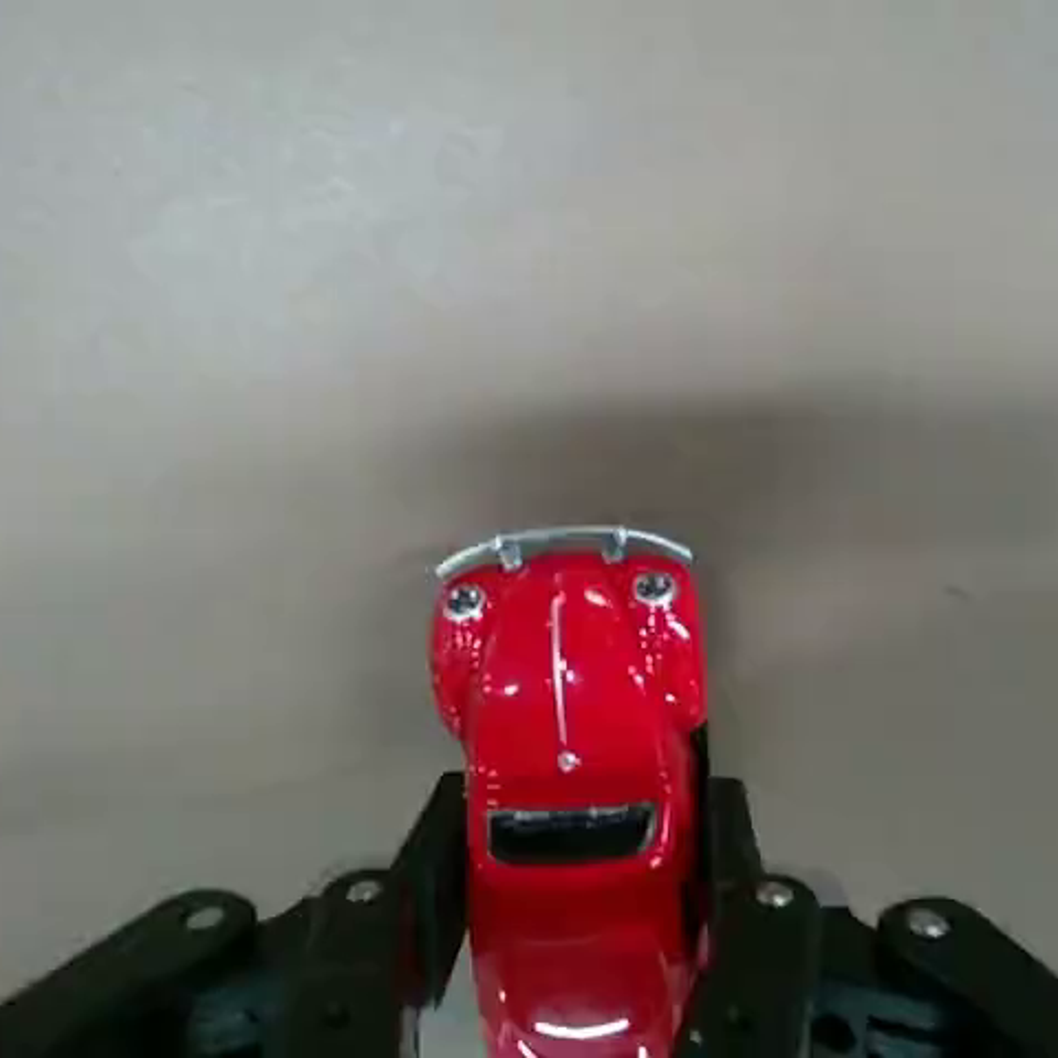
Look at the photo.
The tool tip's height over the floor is 1.2 in.
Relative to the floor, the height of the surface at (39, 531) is 0.0 in.
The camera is 6.7 in above the floor.
